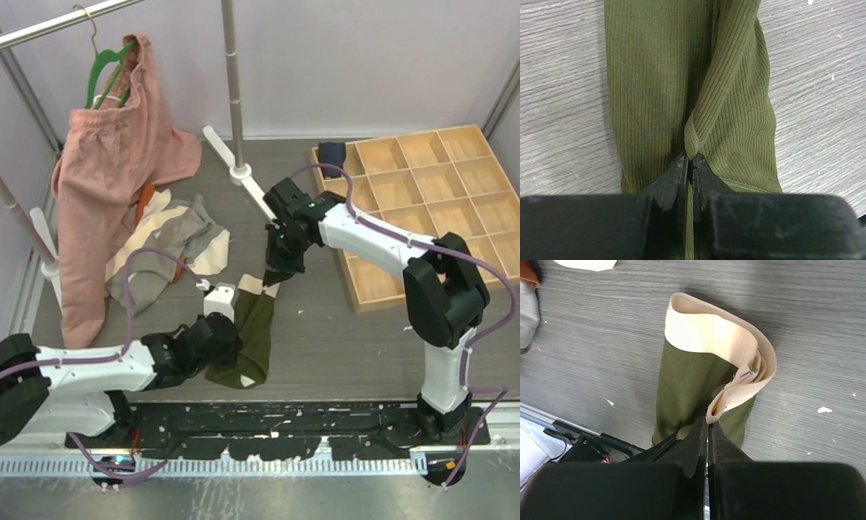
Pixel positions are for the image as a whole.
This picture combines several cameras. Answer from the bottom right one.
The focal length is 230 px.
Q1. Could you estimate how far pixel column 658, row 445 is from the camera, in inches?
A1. 10.3

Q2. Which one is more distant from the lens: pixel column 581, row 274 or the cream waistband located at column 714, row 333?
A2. pixel column 581, row 274

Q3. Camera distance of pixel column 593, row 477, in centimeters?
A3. 3.4

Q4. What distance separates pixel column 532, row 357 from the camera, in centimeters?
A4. 36.8

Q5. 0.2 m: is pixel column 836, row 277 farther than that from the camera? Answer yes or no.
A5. No

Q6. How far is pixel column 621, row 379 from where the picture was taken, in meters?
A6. 0.295

